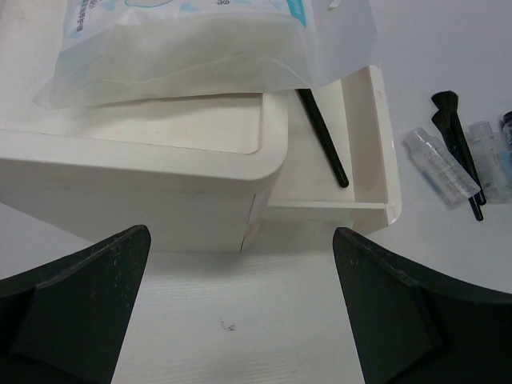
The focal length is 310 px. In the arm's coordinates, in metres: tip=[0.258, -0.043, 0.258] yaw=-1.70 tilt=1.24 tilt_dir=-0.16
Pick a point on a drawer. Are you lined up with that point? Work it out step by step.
Drawer: at (376, 161)
Where the gripper would land if it went straight down: (230, 281)
Error right in the picture ≈ 0.141 m
Error up in the picture ≈ 0.108 m
Picture right, in the arm's axes = (cos(yaw), sin(yaw)) = (cos(-1.70), sin(-1.70)) = (-0.129, -0.992)
Picture up, in the arm's axes = (-sin(yaw), cos(yaw)) = (0.992, -0.129)
Move = error right · picture right + error up · picture up = 0.141 · (-0.129, -0.992) + 0.108 · (0.992, -0.129) = (0.089, -0.154) m
Target = tip + move = (0.258, -0.043) + (0.089, -0.154) = (0.347, -0.197) m
Length of the move = √(0.089² + (-0.154)²) = 0.178 m
Lined up (within 0.02 m)? 0.178 ≥ 0.02, so no
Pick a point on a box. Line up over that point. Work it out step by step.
Box: at (144, 184)
Where the gripper would land if it went straight down: (230, 281)
Error right in the picture ≈ -0.051 m
Error up in the picture ≈ 0.027 m
Picture right, in the arm's axes = (cos(yaw), sin(yaw)) = (cos(-1.70), sin(-1.70)) = (-0.129, -0.992)
Picture up, in the arm's axes = (-sin(yaw), cos(yaw)) = (0.992, -0.129)
Move = error right · picture right + error up · picture up = -0.051 · (-0.129, -0.992) + 0.027 · (0.992, -0.129) = (0.033, 0.047) m
Target = tip + move = (0.258, -0.043) + (0.033, 0.047) = (0.291, 0.004) m
Length of the move = √(0.033² + 0.047²) = 0.057 m
Lined up already (within 0.02 m)? 0.057 ≥ 0.02, so no
